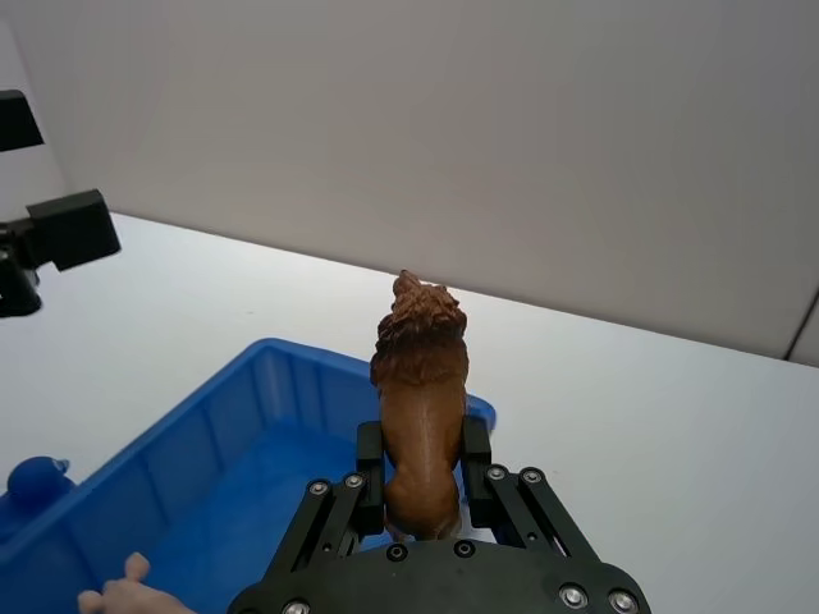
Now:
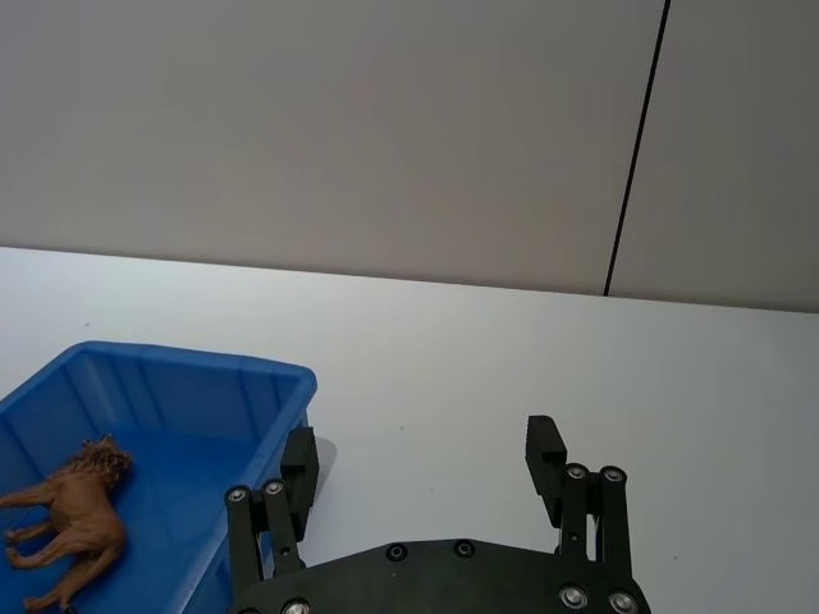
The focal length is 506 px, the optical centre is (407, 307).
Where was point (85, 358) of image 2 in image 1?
[267, 354]
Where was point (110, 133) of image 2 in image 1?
[290, 134]
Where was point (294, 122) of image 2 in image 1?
[472, 140]
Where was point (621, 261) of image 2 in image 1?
[815, 326]
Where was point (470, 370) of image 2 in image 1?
[633, 422]
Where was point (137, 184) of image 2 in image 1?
[305, 184]
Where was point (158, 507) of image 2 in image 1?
hidden
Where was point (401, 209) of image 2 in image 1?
[567, 238]
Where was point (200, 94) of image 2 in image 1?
[382, 104]
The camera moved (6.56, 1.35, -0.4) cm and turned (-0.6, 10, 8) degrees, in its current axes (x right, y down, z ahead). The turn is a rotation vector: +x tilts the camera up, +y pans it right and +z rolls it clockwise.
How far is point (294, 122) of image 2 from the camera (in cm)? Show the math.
Match in image 1: (472, 140)
Lens distortion: small
Corrected for the turn = (472, 140) rotated by (0.6, -10, -8) degrees = (359, 133)
Disparity in x = 359 - 294 = 65 px
Pixels from centre = 359 - 407 = -48 px
Depth = (focal length * move right - pixels from centre * move ahead) / disparity = (506 * 6.56 - (-48) * (-0.4)) / 65 = (3319.36 - 19.2) / 65 = 3300.16 / 65 = 50.8 cm
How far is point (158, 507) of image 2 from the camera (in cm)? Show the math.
Match in image 1: hidden, so can't triangulate
Depth by eye ~ 31.7 cm
